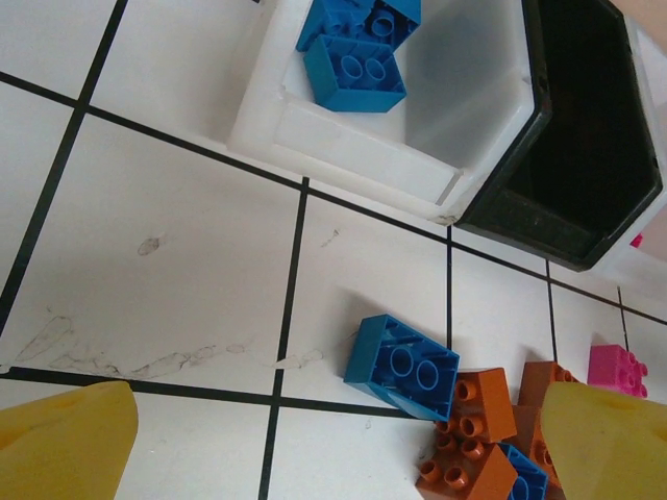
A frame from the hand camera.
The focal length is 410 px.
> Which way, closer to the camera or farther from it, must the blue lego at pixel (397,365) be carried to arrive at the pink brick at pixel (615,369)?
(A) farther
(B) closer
A
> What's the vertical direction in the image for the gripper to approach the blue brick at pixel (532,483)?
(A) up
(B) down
B
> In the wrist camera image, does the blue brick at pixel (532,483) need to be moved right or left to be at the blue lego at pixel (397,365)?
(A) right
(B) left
B
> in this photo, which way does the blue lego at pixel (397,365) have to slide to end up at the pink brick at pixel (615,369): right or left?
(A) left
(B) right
B
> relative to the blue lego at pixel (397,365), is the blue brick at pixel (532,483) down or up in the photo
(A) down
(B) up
A
